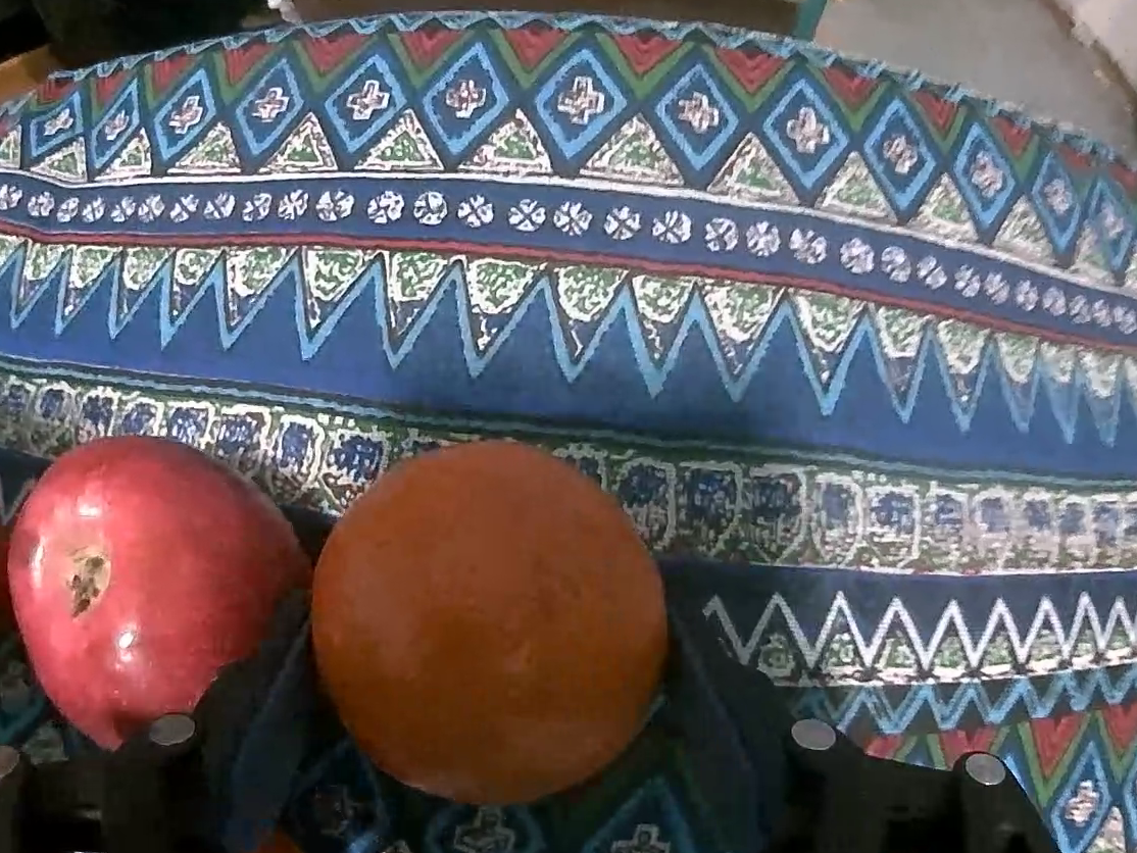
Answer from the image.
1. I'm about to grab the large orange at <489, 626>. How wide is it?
Roughly 5.7cm
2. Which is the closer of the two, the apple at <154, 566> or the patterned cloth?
The apple
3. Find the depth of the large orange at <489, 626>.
Roughly 8.9cm
